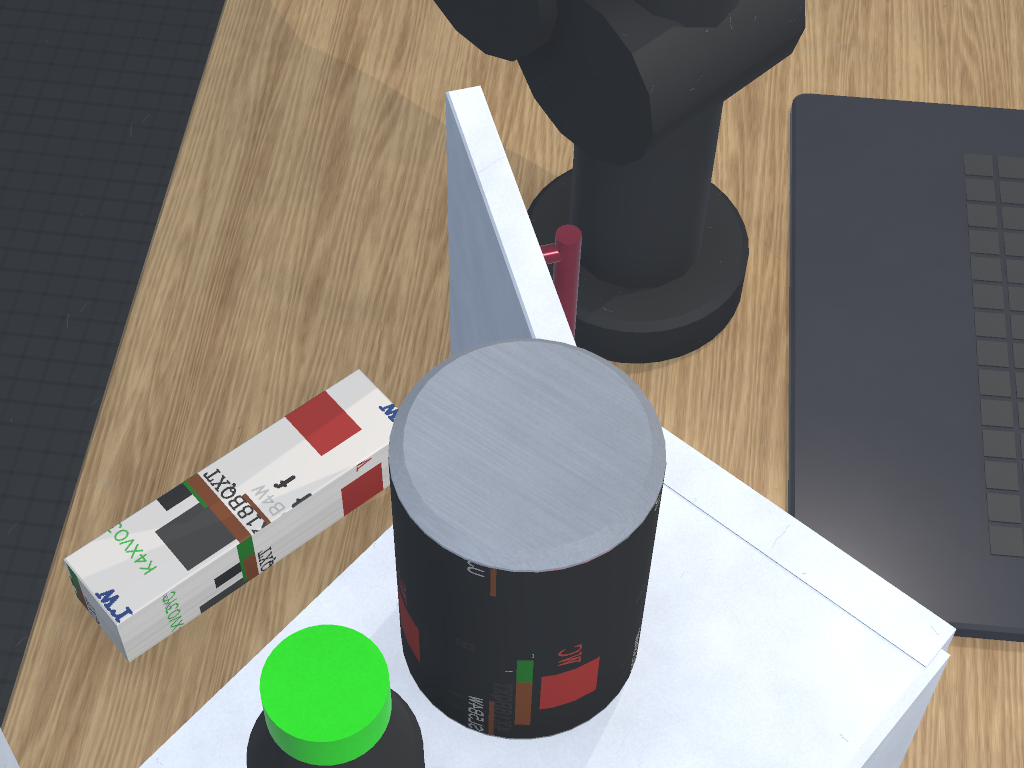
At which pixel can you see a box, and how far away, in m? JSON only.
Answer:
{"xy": [236, 516], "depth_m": 0.868}

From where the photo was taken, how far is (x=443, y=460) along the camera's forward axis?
19.02 inches

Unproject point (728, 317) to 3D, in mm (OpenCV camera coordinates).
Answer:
(115, -35, 977)

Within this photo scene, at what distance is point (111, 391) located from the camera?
95.5cm

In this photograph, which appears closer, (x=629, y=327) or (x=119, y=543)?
(x=119, y=543)

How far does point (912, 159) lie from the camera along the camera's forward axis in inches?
41.03

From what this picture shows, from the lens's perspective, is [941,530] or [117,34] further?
[117,34]

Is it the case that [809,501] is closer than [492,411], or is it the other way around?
[492,411]

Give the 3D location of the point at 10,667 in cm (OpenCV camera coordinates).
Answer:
(-43.2, 24.4, 158.6)

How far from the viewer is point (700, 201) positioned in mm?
922

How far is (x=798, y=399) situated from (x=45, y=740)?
0.405 meters

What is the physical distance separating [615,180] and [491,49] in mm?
90

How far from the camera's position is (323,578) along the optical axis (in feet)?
2.930

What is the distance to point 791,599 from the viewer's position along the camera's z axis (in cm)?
58.6

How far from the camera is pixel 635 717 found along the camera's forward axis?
56.1cm

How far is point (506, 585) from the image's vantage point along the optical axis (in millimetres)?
476

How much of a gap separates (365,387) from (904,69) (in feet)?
1.335

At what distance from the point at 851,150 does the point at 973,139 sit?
0.235 ft
